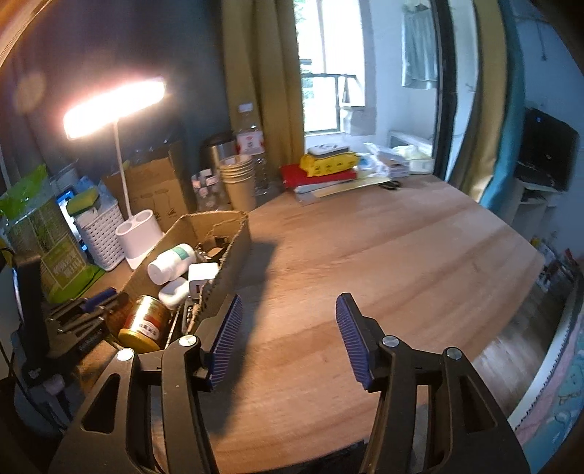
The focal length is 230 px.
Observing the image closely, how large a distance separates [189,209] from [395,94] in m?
2.497

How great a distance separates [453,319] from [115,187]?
2.034ft

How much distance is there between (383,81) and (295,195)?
2231mm

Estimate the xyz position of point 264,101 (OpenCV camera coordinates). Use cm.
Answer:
(-5.9, -33.0, 46.8)

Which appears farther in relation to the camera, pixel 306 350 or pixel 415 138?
pixel 415 138

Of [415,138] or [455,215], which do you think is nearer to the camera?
[455,215]

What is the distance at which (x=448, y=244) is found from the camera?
338mm

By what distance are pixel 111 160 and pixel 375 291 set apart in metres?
0.634

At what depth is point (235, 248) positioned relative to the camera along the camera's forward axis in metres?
0.313

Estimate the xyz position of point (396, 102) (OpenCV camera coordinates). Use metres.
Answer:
(1.188, -1.514, 1.951)

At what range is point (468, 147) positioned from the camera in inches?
29.88

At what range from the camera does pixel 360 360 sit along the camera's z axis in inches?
2.65

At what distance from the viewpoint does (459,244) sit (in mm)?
334

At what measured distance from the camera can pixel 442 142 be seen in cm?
86.0

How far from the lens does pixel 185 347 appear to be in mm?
69

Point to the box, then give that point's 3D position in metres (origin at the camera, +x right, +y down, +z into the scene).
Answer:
[223,232], at (-0.118, -0.011, 0.391)

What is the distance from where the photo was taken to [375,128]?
83.39 inches

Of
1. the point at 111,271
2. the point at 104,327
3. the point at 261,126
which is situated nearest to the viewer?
the point at 104,327

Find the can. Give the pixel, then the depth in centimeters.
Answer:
(143, 322), 20.6 centimeters
